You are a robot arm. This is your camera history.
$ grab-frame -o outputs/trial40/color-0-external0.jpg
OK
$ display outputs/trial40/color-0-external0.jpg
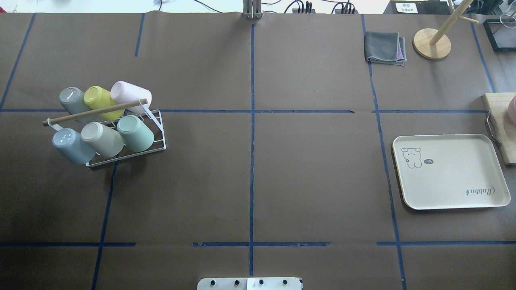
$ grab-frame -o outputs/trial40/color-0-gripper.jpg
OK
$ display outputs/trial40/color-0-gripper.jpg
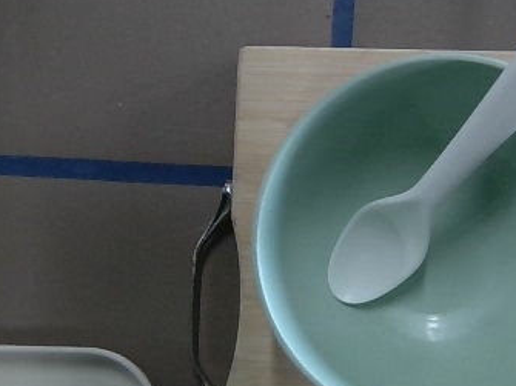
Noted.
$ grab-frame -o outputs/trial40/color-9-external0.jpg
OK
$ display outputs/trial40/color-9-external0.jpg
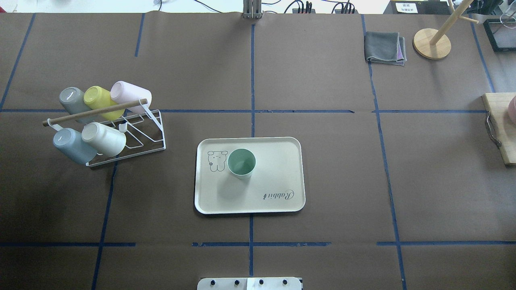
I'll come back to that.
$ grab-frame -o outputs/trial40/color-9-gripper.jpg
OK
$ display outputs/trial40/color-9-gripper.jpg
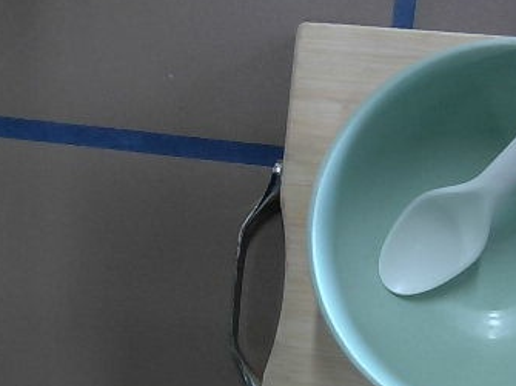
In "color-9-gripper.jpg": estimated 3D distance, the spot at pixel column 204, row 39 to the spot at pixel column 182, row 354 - 15 cm
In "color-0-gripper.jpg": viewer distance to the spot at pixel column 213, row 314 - 34 cm
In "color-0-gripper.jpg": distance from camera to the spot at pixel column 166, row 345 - 35 cm
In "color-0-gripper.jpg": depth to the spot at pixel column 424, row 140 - 29 cm
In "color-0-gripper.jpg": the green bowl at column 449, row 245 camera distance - 30 cm
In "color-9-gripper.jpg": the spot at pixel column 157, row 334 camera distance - 34 cm
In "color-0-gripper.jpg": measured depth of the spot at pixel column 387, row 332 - 29 cm
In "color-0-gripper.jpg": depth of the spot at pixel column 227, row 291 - 34 cm
